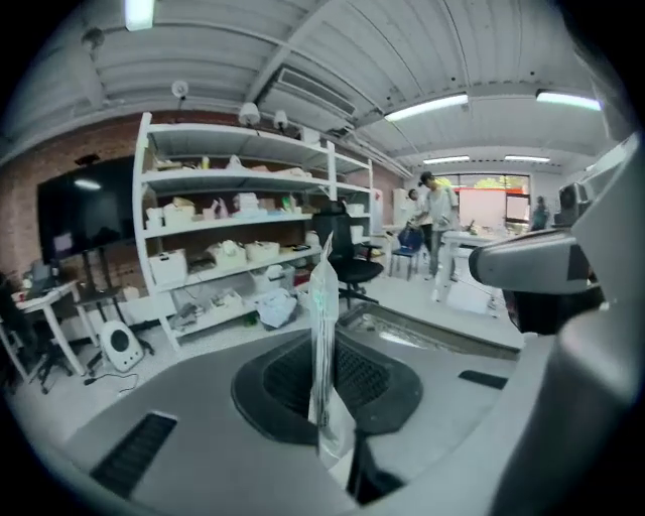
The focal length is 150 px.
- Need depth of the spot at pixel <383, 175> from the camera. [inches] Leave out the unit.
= 151.2
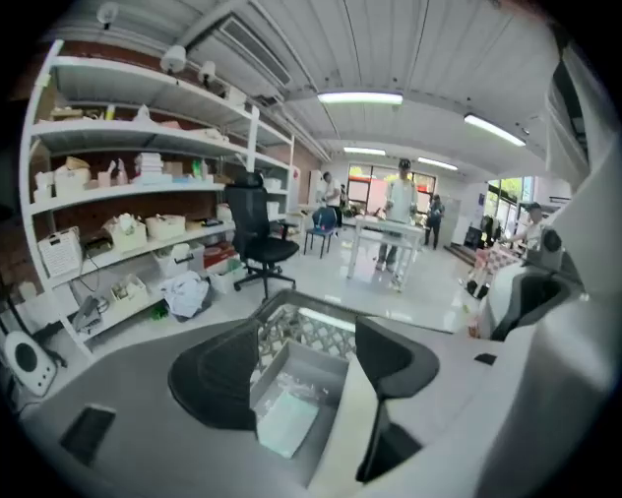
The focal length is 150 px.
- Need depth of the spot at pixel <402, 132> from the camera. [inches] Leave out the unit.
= 100.8
